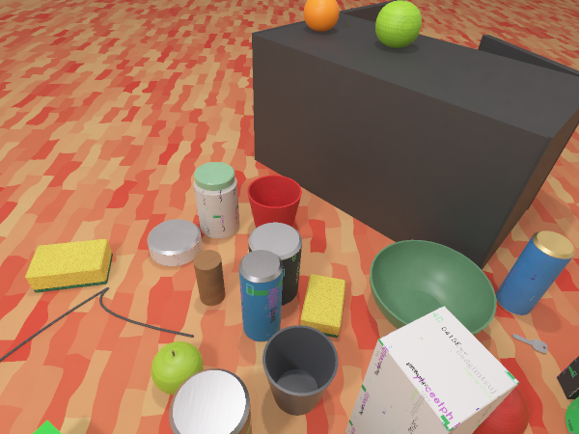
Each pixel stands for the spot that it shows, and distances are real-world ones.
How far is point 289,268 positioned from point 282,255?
2.9 centimetres

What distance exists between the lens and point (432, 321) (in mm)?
324

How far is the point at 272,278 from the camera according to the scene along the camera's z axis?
0.44 metres

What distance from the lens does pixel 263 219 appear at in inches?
24.88

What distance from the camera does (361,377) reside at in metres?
0.49

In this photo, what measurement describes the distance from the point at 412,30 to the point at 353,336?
502 mm

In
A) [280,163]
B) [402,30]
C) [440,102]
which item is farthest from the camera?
[280,163]

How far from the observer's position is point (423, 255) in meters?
0.60

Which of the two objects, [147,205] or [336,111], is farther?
[147,205]

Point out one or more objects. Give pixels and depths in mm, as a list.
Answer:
- sponge [323,305]: 538 mm
- key [534,343]: 532 mm
- jar [216,200]: 611 mm

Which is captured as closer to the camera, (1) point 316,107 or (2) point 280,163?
(1) point 316,107

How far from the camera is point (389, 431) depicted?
1.110ft

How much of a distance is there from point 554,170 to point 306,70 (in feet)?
2.18

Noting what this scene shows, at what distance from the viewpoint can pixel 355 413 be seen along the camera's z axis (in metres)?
0.40

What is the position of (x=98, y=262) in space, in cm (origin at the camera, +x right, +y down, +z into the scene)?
(-28.5, 6.9, 57.2)

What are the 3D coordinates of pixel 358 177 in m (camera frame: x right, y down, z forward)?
(0.123, -0.070, 0.677)

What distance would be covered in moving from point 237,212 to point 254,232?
14.5 cm

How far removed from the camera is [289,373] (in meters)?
0.49
